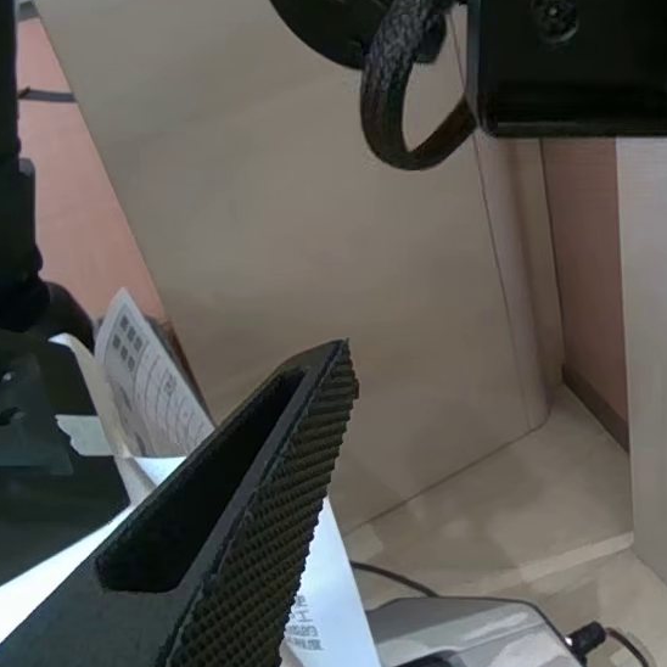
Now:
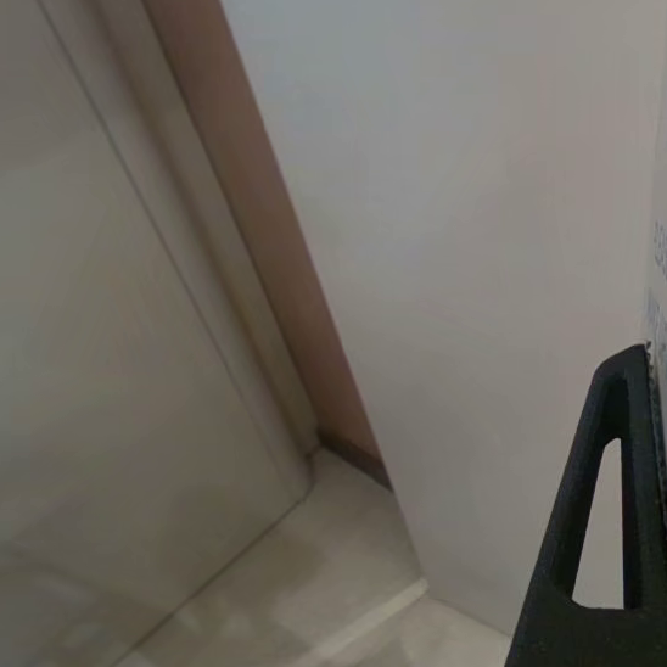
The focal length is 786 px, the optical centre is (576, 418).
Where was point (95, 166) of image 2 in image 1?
[441, 91]
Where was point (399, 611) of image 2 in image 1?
[601, 558]
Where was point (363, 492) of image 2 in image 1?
[592, 436]
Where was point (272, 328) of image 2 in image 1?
[549, 264]
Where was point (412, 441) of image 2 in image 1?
[663, 409]
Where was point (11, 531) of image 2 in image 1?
hidden
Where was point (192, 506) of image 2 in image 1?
[444, 412]
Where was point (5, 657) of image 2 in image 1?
hidden
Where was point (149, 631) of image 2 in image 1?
[384, 510]
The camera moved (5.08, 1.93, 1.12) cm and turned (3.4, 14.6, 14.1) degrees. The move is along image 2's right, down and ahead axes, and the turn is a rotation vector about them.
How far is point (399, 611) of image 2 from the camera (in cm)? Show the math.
Same point in image 1: (601, 558)
Lens distortion: small
Corrected for the turn = (601, 558) rotated by (-3.4, -14.6, -14.1) degrees = (440, 624)
Disparity in x = 440 - 399 = 41 px
Pixels from centre = 440 - 576 = -136 px
Depth = (focal length * move right - pixels from centre * move ahead) / disparity = (786 * 5.08 - (-136) * 1.12) / 41 = (3992.88 - (-152.32)) / 41 = 4145.2 / 41 = 101.1 cm
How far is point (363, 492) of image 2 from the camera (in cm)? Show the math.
Same point in image 1: (592, 436)
Lens distortion: small
Corrected for the turn = (592, 436) rotated by (-3.4, -14.6, -14.1) degrees = (400, 504)
Disparity in x = 400 - 363 = 37 px
Pixels from centre = 400 - 576 = -176 px
Depth = (focal length * move right - pixels from centre * move ahead) / disparity = (786 * 5.08 - (-176) * 1.12) / 37 = (3992.88 - (-197.12)) / 37 = 4190 / 37 = 113.2 cm
